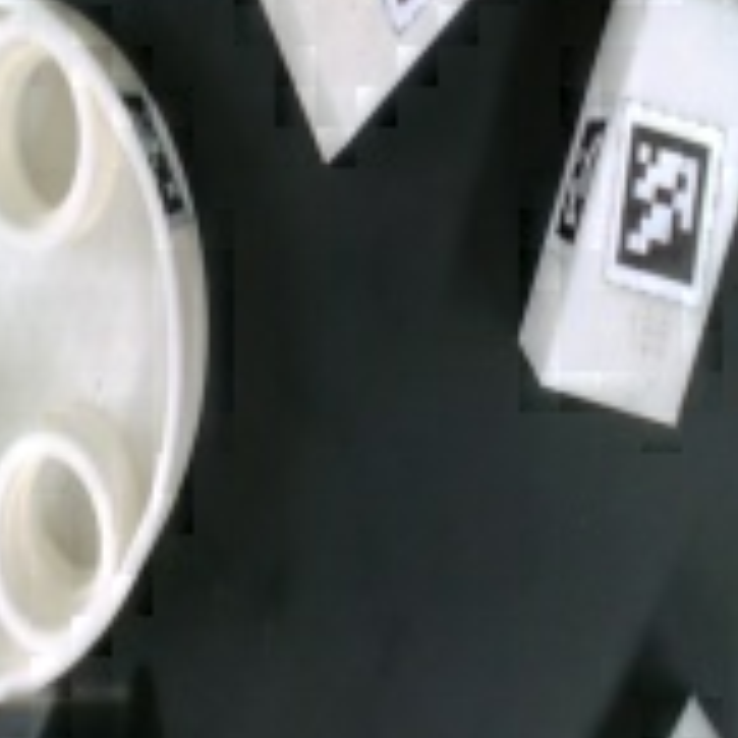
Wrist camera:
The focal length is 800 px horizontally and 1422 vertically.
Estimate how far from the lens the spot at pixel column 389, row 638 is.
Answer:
24.3 centimeters
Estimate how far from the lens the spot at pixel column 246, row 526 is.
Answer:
24.0 centimeters
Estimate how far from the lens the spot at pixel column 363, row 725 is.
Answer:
24.6 centimeters
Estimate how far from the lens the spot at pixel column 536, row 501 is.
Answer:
23.7 centimeters
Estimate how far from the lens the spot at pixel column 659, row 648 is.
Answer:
24.1 centimeters
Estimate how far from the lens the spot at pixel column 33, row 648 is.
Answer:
21.1 centimeters
